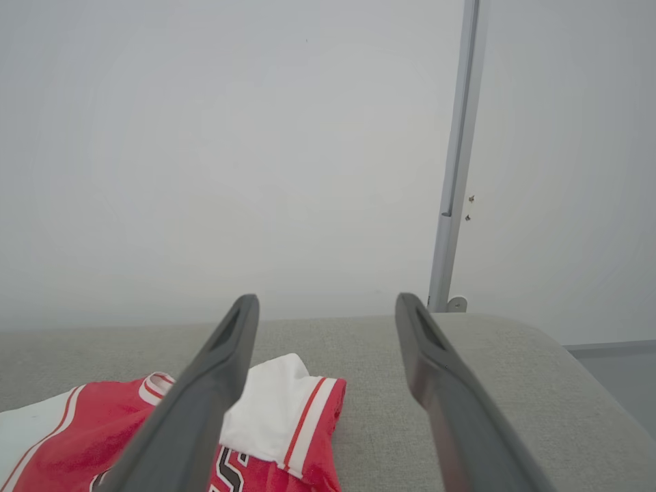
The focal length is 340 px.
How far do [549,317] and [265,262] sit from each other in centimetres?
68.3

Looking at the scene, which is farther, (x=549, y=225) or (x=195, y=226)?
(x=549, y=225)

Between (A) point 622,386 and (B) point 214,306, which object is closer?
(B) point 214,306

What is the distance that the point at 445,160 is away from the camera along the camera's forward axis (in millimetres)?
581

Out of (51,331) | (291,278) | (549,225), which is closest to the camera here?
(51,331)

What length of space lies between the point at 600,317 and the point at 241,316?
3.339 feet

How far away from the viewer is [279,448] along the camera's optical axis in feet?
0.790

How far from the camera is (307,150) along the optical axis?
554 mm

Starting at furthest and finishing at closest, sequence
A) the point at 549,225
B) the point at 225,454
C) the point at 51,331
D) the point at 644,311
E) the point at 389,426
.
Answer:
the point at 644,311
the point at 549,225
the point at 51,331
the point at 389,426
the point at 225,454

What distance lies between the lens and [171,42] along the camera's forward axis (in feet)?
1.559

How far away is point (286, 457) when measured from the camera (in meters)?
0.236

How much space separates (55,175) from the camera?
0.529 meters

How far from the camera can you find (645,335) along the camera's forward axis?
86.6 cm

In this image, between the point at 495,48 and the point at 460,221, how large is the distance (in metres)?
0.310

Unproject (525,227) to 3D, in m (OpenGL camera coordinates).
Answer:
(0.411, 0.039, -0.709)

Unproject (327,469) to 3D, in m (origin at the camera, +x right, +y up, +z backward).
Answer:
(0.000, -0.155, -0.233)

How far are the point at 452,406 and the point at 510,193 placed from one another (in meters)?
0.706

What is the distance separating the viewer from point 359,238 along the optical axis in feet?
2.046

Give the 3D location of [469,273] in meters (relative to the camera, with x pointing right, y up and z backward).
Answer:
(0.306, -0.061, -0.742)

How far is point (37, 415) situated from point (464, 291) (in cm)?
74.2

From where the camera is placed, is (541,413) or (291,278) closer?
(541,413)

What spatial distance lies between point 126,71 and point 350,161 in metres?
0.365

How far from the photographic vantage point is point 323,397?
0.889 ft
